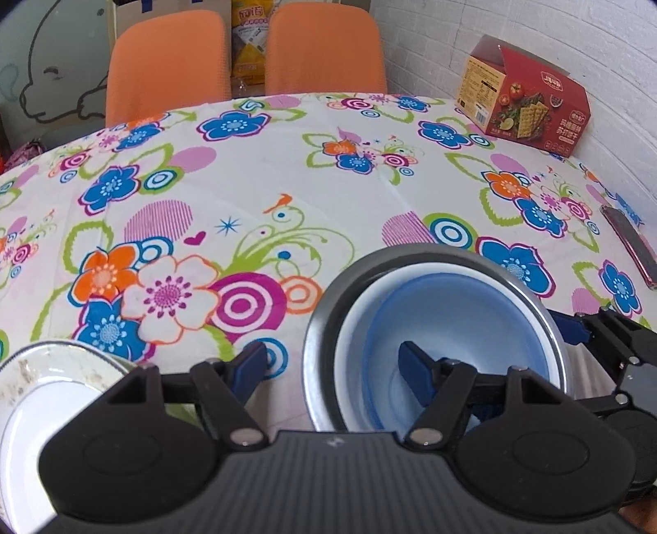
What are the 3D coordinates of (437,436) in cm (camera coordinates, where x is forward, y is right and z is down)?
(6.1, 2.3, 3.7)

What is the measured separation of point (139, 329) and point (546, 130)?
23.98 inches

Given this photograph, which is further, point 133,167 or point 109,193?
point 133,167

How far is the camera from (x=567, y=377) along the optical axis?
116 mm

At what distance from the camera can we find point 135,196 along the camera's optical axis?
233 millimetres

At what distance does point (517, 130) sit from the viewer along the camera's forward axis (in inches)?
15.82

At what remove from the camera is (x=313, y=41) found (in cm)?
68.0

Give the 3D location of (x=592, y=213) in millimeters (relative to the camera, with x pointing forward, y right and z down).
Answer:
(327, 372, -87)

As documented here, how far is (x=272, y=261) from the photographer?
0.206 meters

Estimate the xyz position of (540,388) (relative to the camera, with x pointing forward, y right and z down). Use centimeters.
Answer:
(7.5, 6.2, 3.6)

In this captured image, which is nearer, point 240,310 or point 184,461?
point 184,461

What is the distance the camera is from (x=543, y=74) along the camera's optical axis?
0.335 meters

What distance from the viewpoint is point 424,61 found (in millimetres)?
787

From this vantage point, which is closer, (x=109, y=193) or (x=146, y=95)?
(x=109, y=193)

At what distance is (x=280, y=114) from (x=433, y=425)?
39.3 cm

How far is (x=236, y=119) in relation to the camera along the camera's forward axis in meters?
0.340

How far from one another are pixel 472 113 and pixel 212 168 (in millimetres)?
423

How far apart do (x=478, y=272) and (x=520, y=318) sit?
33 millimetres

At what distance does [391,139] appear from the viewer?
0.343 meters

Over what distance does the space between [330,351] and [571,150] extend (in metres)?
0.610

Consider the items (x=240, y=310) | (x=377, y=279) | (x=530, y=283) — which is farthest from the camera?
(x=530, y=283)

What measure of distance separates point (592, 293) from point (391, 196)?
228 millimetres

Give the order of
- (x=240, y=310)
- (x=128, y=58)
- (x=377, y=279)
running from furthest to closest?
(x=128, y=58) → (x=240, y=310) → (x=377, y=279)
